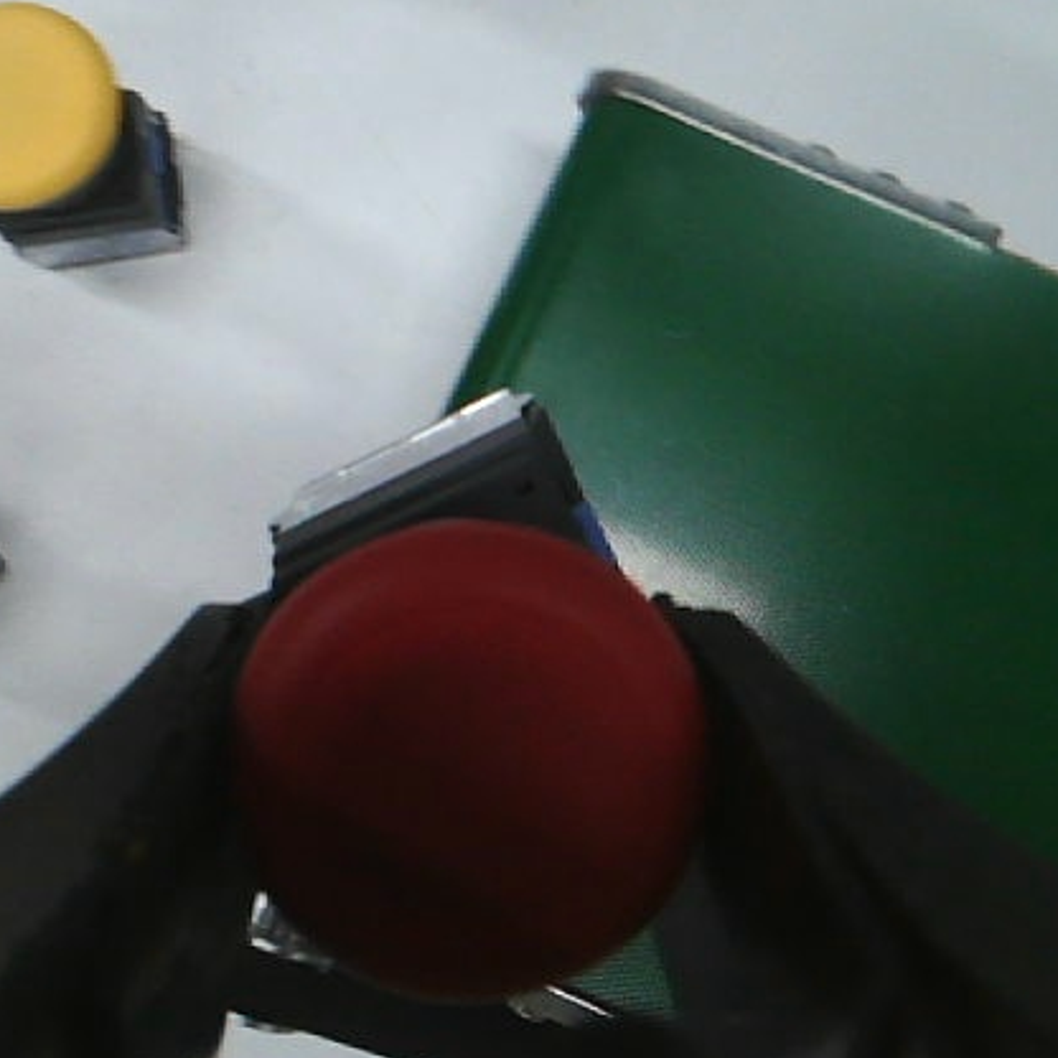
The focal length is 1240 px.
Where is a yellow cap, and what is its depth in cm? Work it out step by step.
Position in the image: (11, 92)
Opposite edges: (13, 3), (13, 209)
Apparent size = 209 − 3 = 206 px
True size ≈ 3.7 cm
Depth = focal length × true size / apparent size = 1240 × 3.7 / 206 = 22.3 cm
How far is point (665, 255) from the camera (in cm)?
22.7
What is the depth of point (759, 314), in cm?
22.7
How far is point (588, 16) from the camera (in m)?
0.304
